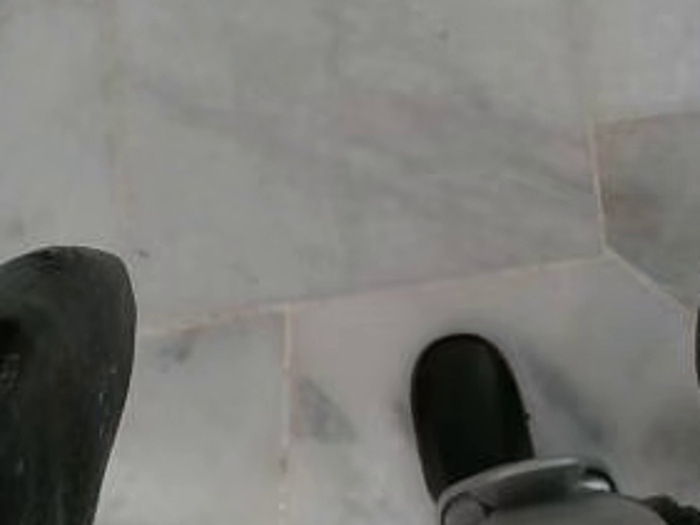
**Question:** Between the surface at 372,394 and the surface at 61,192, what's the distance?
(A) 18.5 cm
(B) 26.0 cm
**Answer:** B

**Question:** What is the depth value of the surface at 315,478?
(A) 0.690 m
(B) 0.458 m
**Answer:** A

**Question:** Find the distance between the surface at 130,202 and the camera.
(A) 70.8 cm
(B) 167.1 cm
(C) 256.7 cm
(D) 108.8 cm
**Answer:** A

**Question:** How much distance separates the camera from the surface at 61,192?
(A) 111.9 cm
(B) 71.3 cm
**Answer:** B

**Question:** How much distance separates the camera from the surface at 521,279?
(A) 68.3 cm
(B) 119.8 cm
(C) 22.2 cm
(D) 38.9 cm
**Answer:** A

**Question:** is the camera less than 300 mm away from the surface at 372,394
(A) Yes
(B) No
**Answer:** B

